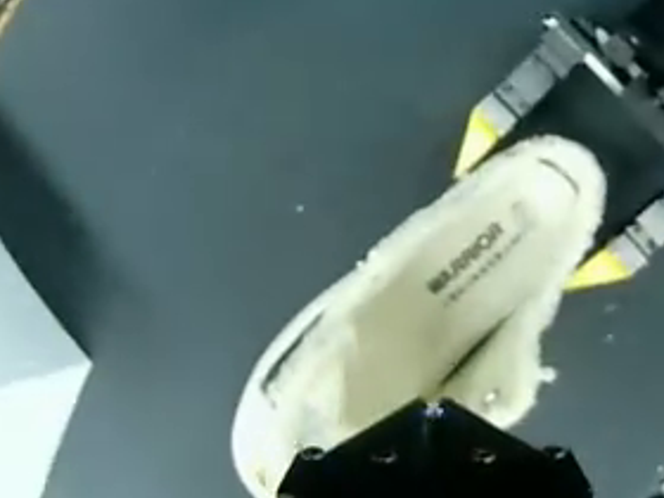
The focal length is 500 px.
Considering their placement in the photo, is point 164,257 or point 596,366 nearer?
point 596,366

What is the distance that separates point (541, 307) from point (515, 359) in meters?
0.031

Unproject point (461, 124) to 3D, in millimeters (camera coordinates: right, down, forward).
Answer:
(76, -75, 286)

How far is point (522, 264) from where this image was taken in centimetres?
25.2

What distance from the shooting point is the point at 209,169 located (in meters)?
0.327

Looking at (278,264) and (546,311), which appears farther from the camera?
(278,264)

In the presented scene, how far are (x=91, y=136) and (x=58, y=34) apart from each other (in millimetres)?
122

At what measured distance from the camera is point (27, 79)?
1.260 feet

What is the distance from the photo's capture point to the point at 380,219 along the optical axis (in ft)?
0.975

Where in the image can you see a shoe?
[397, 318]

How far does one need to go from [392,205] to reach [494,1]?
0.149 metres

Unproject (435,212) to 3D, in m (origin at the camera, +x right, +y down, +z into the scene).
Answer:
(0.047, -0.017, 0.223)

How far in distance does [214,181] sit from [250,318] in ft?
0.303

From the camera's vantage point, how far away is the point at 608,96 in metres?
0.263

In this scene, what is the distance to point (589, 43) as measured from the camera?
0.704 feet

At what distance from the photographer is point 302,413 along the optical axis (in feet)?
0.732

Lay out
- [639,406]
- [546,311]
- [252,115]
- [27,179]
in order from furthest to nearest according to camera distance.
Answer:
[27,179] → [252,115] → [639,406] → [546,311]

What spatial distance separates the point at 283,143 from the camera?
1.032 feet
